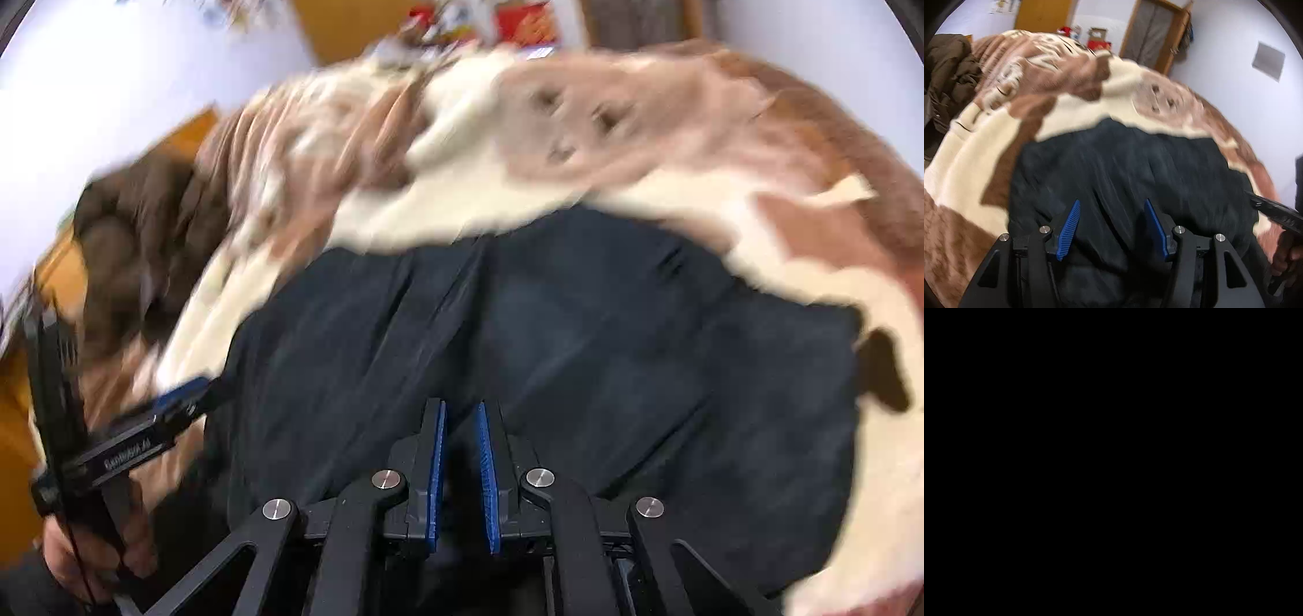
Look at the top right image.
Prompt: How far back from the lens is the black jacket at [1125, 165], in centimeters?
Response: around 16.7 centimeters

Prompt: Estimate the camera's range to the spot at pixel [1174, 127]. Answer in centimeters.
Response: around 43.5 centimeters

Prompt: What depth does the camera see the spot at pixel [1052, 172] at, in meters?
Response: around 0.162 meters

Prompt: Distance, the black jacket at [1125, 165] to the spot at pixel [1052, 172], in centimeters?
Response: around 8.6 centimeters

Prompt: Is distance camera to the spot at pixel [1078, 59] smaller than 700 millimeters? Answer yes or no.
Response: yes

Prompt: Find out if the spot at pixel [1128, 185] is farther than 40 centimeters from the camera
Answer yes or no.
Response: no

